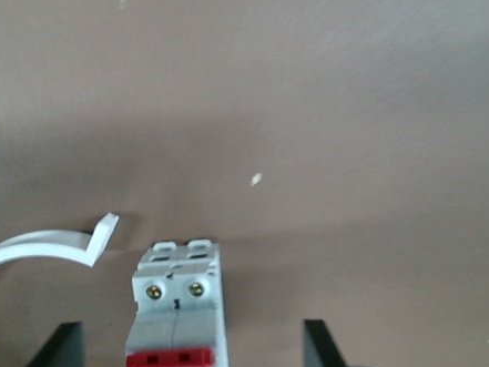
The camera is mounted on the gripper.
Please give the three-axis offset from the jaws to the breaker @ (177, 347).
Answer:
Left 0.2 in, then down 0.1 in, then back 0.3 in
